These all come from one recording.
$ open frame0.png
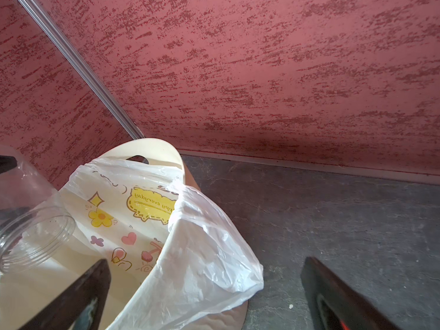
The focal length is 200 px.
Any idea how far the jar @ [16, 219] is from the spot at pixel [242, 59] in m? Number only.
0.410
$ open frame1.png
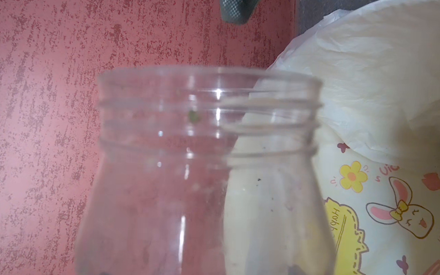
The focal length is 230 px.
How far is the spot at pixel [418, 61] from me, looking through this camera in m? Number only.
0.185
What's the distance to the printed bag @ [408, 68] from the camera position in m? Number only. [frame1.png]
0.197
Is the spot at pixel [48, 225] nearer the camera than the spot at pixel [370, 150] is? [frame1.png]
No.
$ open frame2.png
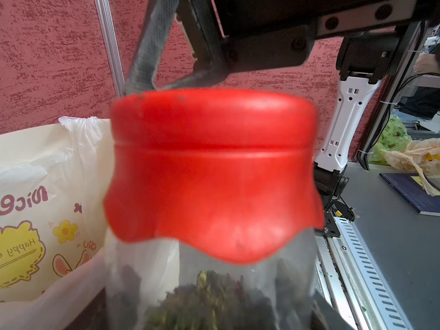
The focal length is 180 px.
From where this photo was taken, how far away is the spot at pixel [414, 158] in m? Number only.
0.703
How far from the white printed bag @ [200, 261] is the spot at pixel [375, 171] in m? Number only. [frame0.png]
0.442
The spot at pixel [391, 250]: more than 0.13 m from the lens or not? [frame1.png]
Yes.
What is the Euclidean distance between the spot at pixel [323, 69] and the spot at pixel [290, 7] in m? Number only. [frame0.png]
0.109
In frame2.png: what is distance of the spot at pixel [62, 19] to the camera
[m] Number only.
0.510
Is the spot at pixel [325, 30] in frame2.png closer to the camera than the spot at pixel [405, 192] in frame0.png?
Yes.
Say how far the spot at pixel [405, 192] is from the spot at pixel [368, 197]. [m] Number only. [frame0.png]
0.058
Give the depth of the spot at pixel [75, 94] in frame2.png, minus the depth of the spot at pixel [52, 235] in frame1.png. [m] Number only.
0.209
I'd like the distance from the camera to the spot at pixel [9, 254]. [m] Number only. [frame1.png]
0.337
